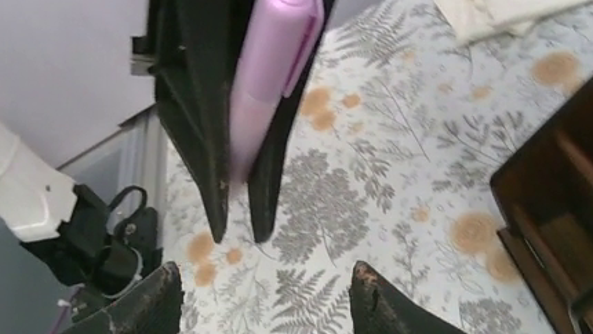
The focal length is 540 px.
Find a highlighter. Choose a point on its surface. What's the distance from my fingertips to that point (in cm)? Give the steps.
Where the fingertips would meet: at (265, 271), depth ≈ 14.9 cm
Highlighter: at (268, 58), depth ≈ 16.8 cm
Forward = object depth - fingertip depth = 16.8 - 14.9 = 1.9 cm
Right of the fingertips ≈ 0.1 cm
Down from the fingertips ≈ -6.4 cm
Distance = sqrt(forward^2 + right^2 + down^2) = sqrt(1.9^2 + 0.1^2 + (-6.4)^2) = 6.7 cm
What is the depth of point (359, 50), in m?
0.668
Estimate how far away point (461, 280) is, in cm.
43.5
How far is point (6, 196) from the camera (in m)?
0.492
